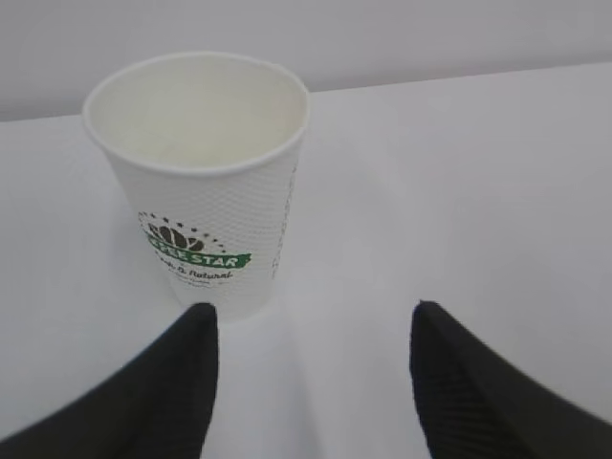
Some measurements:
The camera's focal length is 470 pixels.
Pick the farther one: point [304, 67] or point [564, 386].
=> Point [304, 67].
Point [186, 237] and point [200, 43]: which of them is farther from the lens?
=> Point [200, 43].
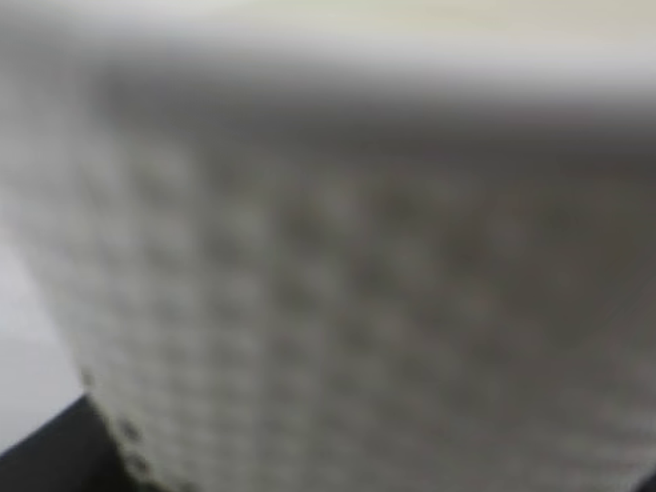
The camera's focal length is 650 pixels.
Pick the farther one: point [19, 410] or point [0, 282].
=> Point [0, 282].
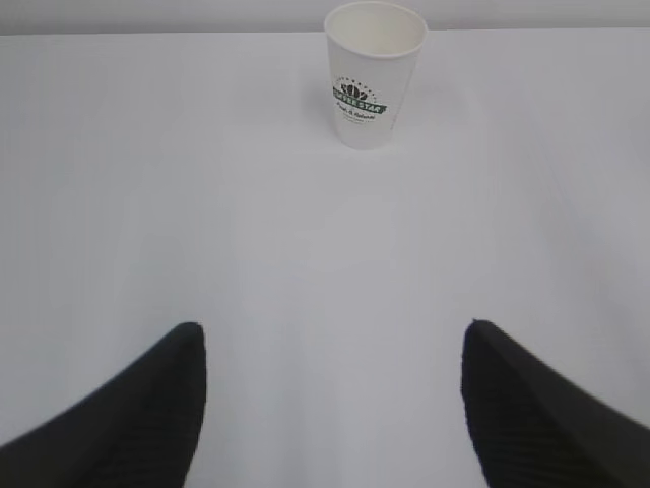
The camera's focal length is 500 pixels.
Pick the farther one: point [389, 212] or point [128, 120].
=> Point [128, 120].
